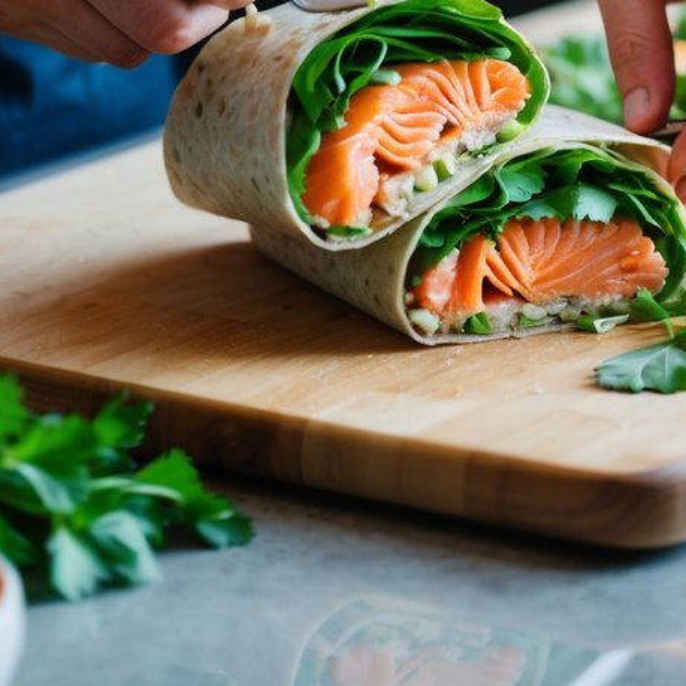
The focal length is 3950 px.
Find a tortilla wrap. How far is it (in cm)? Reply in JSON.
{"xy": [399, 244], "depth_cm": 117.4}
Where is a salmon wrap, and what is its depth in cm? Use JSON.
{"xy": [519, 244], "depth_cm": 120.5}
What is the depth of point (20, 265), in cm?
124.0
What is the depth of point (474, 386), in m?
1.14
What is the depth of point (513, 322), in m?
1.19
